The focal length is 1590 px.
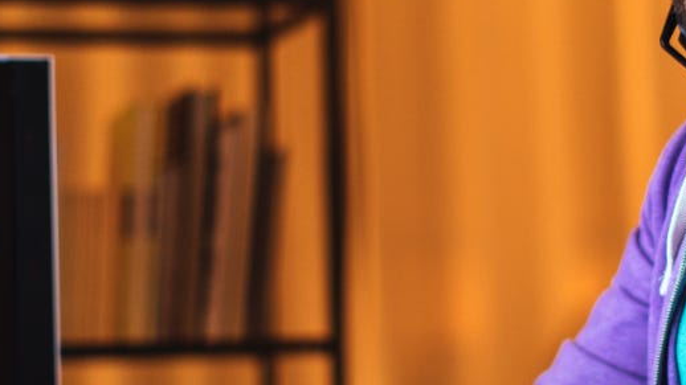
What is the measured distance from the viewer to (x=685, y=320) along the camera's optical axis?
48.8 inches

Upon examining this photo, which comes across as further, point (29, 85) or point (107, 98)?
point (107, 98)

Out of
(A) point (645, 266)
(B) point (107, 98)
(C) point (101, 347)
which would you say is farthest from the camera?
(B) point (107, 98)

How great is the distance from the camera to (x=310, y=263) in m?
3.04

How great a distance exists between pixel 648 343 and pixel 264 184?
1.28 metres

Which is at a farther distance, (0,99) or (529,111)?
(529,111)

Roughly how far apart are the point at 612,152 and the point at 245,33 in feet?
2.56

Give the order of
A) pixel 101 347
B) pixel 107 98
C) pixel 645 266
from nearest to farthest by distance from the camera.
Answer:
pixel 645 266, pixel 101 347, pixel 107 98

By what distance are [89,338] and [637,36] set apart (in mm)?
1295

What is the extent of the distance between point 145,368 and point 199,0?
2.47ft

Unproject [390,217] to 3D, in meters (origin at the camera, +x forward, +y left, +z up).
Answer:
(3.05, -0.09, -0.05)

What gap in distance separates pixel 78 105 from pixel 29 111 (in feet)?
4.52

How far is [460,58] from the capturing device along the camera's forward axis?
3083 millimetres

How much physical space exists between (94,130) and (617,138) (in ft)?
3.36

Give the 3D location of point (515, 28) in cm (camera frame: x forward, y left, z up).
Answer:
(311, -34, 32)

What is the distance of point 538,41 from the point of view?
312 cm

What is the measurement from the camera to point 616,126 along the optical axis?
3.16 m

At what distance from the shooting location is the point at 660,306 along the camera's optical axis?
1286 millimetres

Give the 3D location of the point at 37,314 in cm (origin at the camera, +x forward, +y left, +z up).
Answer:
(151, 28, -11)

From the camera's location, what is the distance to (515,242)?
10.2 ft

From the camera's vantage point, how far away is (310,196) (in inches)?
120

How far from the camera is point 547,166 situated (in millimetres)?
3123

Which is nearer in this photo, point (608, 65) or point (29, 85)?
point (29, 85)
